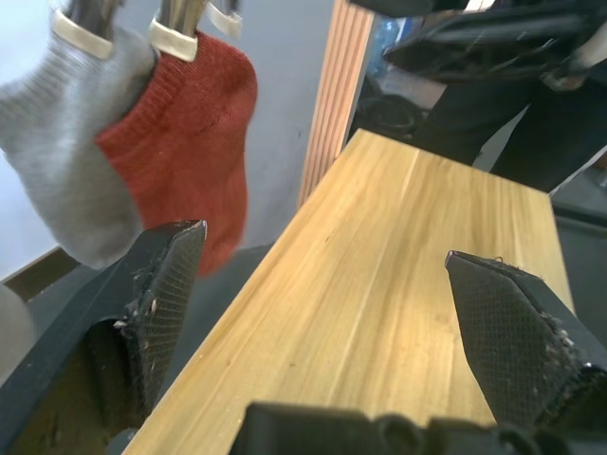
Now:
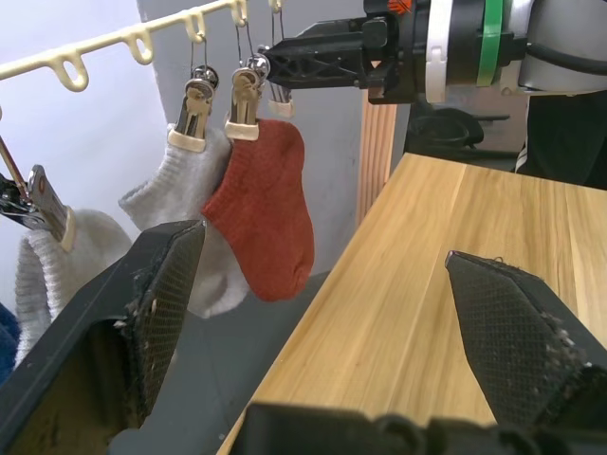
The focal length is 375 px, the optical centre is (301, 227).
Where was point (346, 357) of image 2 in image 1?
[279, 355]
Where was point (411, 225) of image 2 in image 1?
[359, 207]
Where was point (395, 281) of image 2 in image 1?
[340, 269]
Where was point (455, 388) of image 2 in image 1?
[398, 395]
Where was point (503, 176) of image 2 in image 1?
[454, 167]
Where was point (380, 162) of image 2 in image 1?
[332, 135]
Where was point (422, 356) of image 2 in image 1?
[364, 358]
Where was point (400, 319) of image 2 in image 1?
[343, 314]
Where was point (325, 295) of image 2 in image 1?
[260, 279]
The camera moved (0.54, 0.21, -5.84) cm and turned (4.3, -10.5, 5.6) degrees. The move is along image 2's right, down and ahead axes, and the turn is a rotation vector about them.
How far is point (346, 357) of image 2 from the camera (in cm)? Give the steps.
In image 1: (279, 355)
Lens distortion: small
With the camera's turn undone = (279, 355) rotated by (-4.3, 10.5, -5.6) degrees = (363, 387)
Parallax in y = 387 − 357 = 30 px
Pixels from centre = 387 − 227 = 160 px
Depth = (focal length × move down − pixels from centre × move ahead) ÷ parallax = (375 × 0.21 − 160 × (-5.84)) ÷ 30 = (78.75 − (-934.4)) ÷ 30 = 1013.15 ÷ 30 = 33.8 cm
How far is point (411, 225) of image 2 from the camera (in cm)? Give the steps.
In image 1: (359, 207)
Lens distortion: small
With the camera's turn undone = (359, 207) rotated by (-4.3, 10.5, -5.6) degrees = (431, 226)
Parallax in x = 431 − 411 = 20 px
Pixels from centre = 431 − 301 = 130 px
Depth = (focal length × move right − pixels from centre × move ahead) ÷ parallax = (375 × 0.54 − 130 × (-5.84)) ÷ 20 = (202.5 − (-759.2)) ÷ 20 = 961.7 ÷ 20 = 48.1 cm
